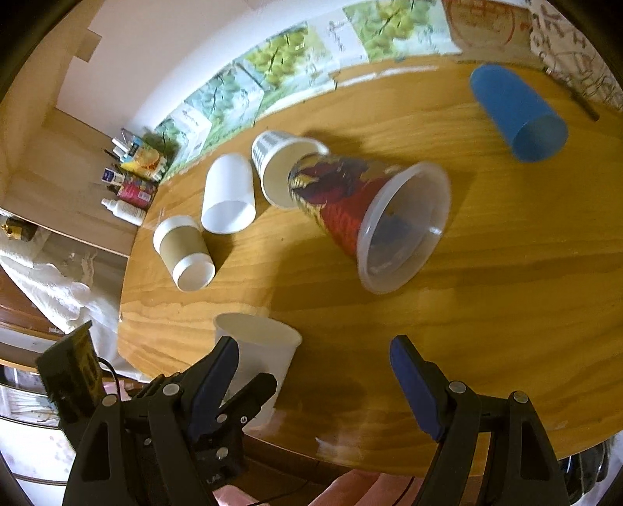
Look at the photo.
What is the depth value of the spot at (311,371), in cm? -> 19.5
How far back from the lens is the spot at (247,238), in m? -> 0.270
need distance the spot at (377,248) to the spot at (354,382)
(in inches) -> 4.2
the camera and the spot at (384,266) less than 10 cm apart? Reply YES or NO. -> NO
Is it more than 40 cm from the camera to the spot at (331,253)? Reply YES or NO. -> NO
